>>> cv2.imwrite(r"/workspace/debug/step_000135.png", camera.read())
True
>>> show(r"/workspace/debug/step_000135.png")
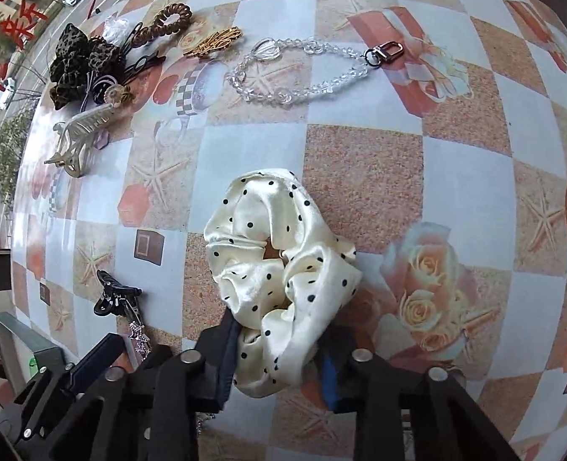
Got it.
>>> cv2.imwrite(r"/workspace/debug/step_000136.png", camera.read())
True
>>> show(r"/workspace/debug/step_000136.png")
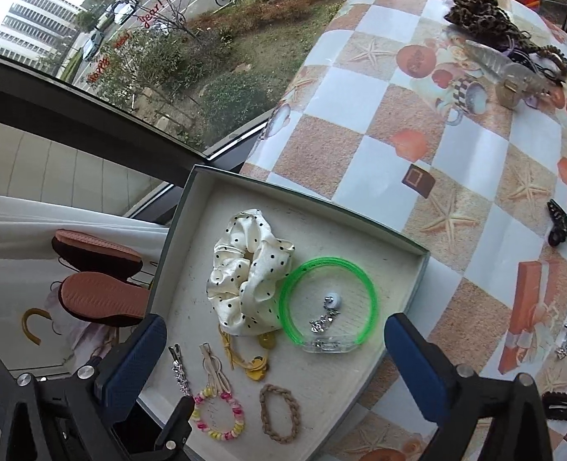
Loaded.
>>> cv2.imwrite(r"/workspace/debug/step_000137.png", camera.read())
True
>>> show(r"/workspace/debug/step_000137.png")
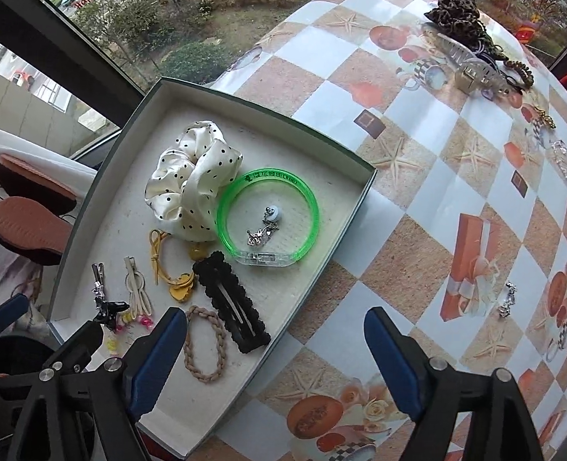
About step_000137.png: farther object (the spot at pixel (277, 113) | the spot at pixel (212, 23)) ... spot at pixel (212, 23)
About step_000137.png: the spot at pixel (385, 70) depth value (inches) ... 8.4
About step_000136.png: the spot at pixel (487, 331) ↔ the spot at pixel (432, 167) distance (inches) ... 5.6
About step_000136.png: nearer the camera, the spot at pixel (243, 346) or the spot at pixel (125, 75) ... spot at pixel (243, 346)
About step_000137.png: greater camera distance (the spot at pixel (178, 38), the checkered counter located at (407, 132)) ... spot at pixel (178, 38)
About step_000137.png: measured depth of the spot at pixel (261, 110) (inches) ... 7.3
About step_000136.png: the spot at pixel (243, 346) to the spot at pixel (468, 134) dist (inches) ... 11.1
